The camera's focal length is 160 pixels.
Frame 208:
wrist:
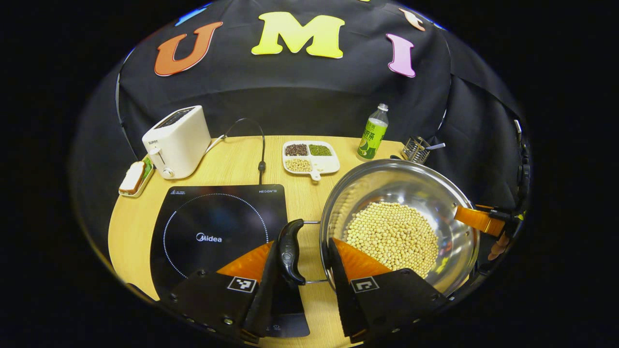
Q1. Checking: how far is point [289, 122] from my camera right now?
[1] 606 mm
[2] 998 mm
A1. [1]

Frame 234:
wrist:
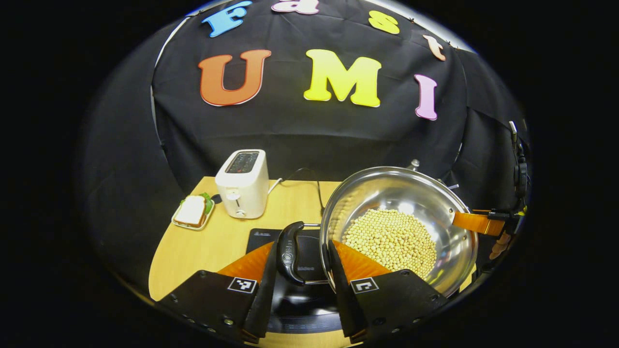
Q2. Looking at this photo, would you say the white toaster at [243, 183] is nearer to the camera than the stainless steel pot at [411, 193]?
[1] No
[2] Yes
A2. [1]

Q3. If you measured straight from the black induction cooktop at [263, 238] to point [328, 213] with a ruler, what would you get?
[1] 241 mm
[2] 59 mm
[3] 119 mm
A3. [1]

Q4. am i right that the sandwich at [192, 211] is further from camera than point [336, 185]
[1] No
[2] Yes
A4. [1]

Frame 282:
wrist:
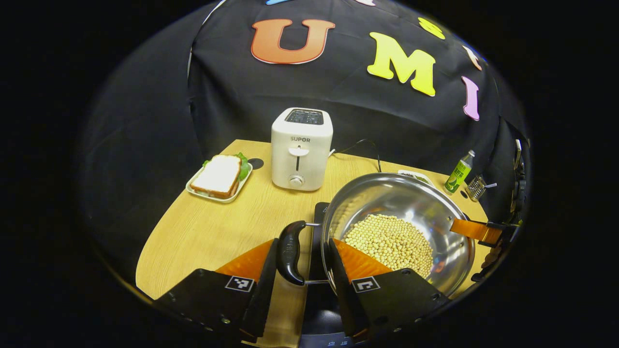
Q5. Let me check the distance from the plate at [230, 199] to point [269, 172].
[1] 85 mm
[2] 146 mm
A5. [2]

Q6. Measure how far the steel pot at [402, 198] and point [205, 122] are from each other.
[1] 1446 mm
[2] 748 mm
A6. [2]

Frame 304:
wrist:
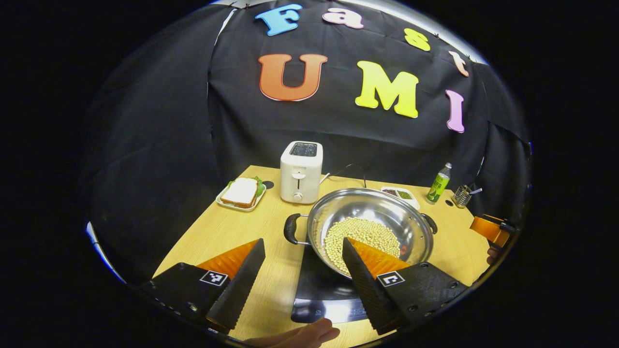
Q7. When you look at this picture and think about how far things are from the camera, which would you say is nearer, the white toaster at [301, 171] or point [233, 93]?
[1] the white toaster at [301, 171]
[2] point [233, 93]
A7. [1]

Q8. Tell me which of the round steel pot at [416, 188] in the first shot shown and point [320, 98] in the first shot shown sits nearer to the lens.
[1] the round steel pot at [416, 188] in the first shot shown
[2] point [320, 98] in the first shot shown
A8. [1]

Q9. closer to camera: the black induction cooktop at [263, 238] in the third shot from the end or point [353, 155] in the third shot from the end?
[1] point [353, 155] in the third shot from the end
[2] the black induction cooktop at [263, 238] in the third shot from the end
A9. [2]

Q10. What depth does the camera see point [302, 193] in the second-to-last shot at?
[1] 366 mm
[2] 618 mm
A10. [1]

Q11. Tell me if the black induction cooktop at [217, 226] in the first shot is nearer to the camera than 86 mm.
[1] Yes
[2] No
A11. [2]

